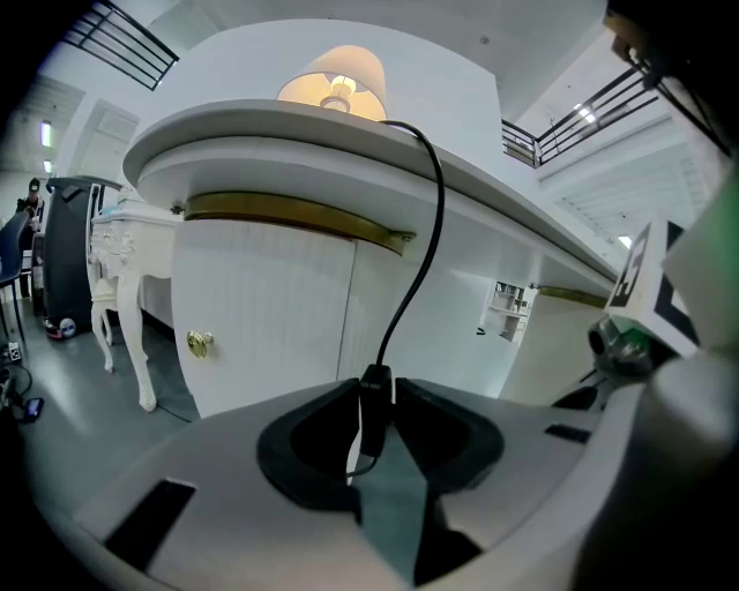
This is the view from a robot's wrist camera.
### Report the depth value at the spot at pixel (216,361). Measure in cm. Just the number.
13.3

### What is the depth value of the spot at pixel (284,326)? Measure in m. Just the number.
0.148

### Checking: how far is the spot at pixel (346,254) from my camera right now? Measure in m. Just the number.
0.166

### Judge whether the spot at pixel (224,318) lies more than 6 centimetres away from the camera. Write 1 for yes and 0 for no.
1

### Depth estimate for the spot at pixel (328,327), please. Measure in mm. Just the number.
170

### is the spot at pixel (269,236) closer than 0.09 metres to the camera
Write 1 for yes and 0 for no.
0

